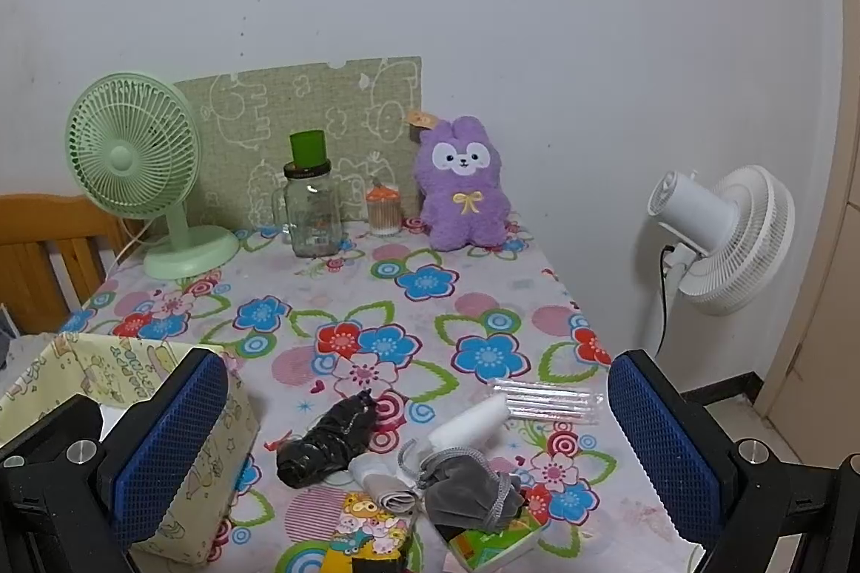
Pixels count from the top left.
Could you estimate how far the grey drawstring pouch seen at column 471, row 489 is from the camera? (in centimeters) Roughly 23.0 centimeters from the viewpoint.
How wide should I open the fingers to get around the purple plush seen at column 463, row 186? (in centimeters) Approximately 12.7 centimeters.
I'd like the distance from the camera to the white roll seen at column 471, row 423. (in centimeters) The camera is 27.6 centimeters from the white roll seen at column 471, row 423.
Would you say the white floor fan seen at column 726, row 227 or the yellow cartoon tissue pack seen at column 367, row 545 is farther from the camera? My answer is the white floor fan.
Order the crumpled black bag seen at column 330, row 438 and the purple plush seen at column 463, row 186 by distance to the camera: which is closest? That would be the crumpled black bag.
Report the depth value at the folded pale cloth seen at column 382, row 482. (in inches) Depth: 10.3 inches.
